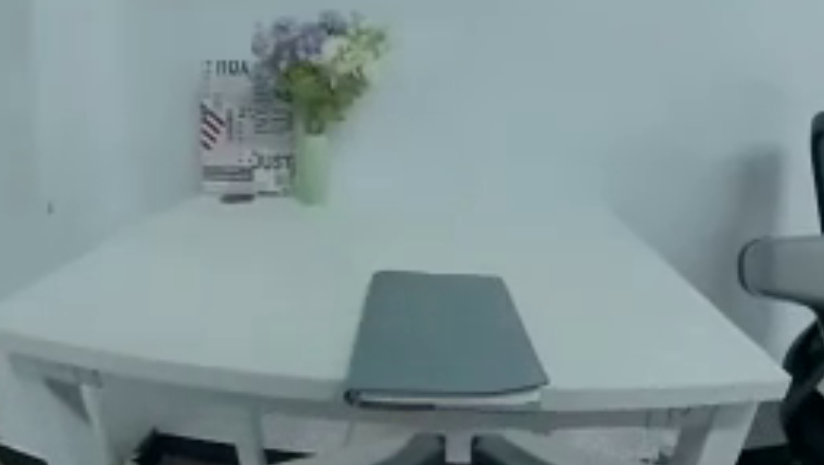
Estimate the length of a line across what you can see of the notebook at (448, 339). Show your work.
Actual size ≈ 15.1 cm
Edge pixels: (357, 339), (526, 339)
Apparent size = 526 - 357 = 169 px
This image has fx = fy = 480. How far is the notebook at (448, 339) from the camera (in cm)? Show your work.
Distance from the camera = focal length · actual size / apparent size = 480 · 15.1 / 169 = 42.9 cm
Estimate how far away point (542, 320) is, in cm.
48.5
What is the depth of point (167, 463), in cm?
105.9
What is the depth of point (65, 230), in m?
0.781
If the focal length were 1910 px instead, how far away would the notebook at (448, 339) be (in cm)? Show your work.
Distance from the camera = focal length · actual size / apparent size = 1910 · 15.1 / 169 = 170.7 cm
